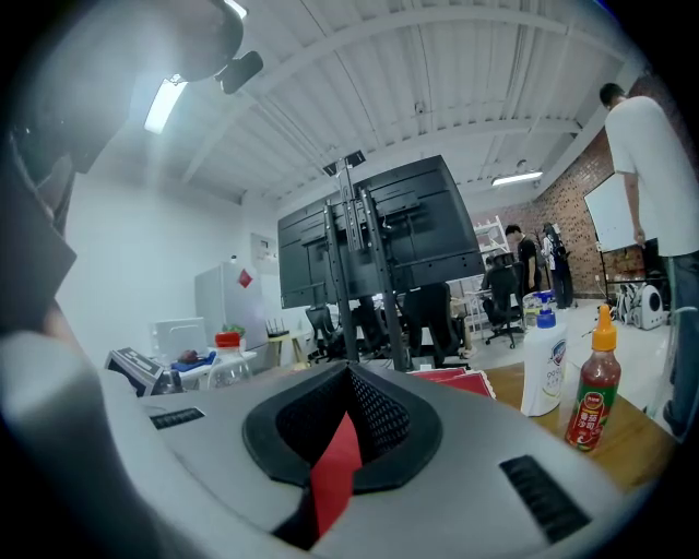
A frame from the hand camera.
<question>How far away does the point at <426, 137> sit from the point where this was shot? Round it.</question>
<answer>179 cm</answer>
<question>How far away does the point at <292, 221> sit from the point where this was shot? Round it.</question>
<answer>116 cm</answer>
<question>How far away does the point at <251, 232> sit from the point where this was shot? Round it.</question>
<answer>225 cm</answer>
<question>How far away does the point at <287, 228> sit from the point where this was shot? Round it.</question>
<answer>117 cm</answer>
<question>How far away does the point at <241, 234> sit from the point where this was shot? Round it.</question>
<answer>222 cm</answer>
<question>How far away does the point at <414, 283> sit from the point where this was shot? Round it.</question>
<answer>73 cm</answer>
